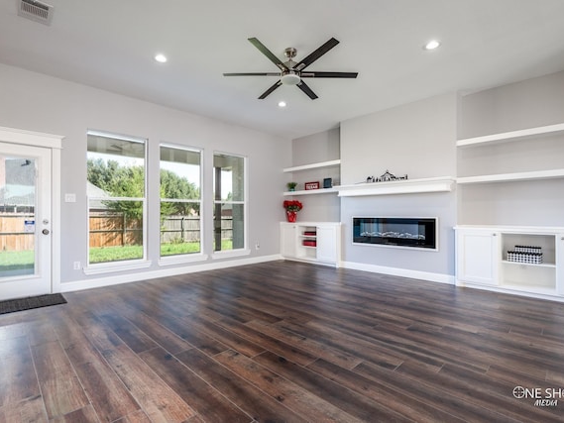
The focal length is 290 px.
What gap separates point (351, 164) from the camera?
580cm

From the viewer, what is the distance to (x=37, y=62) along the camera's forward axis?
355cm

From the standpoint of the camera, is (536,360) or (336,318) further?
(336,318)

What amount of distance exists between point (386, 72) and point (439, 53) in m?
0.65

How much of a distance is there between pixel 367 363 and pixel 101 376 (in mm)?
1835

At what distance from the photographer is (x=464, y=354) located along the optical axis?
227cm

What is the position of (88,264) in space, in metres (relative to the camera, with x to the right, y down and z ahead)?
(-2.87, 0.78, 4.27)

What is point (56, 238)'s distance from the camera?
12.9 feet

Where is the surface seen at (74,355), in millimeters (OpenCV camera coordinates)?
(-1609, 1115, 2227)

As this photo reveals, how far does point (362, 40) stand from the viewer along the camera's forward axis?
3.20 metres

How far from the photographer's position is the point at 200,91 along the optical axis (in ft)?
14.6

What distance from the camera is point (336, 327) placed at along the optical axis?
110 inches

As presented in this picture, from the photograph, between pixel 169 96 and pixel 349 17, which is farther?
pixel 169 96

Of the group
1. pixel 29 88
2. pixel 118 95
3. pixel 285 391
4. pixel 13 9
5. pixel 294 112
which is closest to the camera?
pixel 285 391

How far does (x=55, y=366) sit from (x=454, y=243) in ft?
16.4

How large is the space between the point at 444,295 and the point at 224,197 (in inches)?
168

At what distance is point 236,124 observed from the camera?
6132 millimetres

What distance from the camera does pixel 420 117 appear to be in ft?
16.1

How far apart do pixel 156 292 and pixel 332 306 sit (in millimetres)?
2390

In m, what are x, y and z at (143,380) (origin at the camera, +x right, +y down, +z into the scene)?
(-0.91, 1.10, 1.88)

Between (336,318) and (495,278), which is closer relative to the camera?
(336,318)

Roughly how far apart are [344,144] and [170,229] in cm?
374

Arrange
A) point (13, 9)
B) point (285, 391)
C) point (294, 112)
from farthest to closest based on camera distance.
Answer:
point (294, 112) > point (13, 9) > point (285, 391)
